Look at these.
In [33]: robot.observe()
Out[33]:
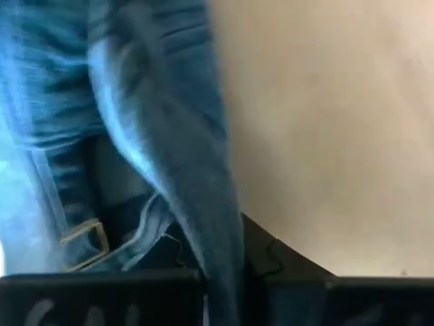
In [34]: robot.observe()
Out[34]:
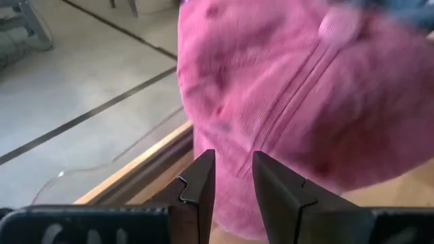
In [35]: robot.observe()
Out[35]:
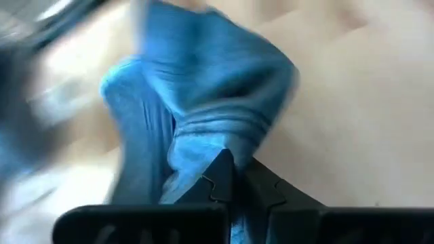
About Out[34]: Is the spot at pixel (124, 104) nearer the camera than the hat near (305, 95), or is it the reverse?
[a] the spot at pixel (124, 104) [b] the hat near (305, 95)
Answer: b
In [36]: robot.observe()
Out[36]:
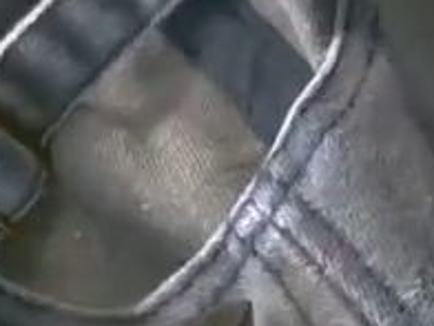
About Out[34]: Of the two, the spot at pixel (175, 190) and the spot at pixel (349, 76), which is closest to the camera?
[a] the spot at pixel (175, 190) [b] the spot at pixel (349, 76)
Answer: a
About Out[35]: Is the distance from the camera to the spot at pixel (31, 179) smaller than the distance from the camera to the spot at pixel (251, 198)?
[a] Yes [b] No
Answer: b
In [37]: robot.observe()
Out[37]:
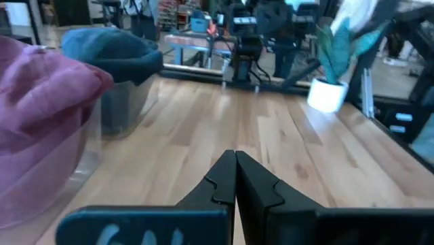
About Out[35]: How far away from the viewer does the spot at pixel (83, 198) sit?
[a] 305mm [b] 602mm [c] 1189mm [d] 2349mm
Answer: a
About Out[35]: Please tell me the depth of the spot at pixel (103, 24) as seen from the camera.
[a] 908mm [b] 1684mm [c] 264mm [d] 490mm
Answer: d
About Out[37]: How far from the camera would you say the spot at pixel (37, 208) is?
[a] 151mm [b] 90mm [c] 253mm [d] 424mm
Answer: c
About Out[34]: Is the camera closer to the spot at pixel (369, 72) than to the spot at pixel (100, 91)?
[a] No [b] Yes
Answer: b
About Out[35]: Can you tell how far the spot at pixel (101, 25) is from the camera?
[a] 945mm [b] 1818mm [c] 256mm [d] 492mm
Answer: d
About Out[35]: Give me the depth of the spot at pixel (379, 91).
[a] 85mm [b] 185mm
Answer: b
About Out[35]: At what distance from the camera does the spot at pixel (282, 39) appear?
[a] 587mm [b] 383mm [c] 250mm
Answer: c
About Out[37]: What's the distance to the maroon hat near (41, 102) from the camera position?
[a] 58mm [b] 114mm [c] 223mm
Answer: c
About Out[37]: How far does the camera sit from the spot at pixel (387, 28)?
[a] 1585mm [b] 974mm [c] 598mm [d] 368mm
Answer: c
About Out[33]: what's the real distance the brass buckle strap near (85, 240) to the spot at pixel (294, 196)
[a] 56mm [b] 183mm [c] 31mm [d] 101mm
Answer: d
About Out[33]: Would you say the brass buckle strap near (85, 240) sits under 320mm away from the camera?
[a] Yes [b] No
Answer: a
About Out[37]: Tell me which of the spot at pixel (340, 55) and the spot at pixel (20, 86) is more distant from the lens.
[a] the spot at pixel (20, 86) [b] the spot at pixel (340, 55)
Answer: b
